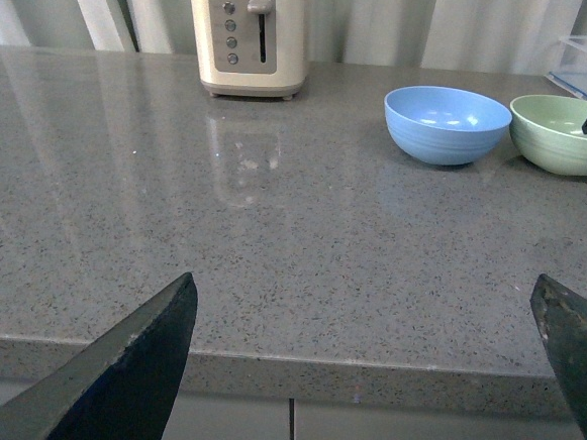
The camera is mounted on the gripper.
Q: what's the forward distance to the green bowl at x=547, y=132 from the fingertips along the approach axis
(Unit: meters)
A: 0.289 m
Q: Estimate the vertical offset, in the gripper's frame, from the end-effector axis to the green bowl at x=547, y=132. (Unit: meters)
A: Down by 0.063 m
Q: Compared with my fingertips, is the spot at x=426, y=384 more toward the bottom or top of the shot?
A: Bottom
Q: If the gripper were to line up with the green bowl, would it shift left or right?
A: Right
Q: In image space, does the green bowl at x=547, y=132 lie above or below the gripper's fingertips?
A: Above
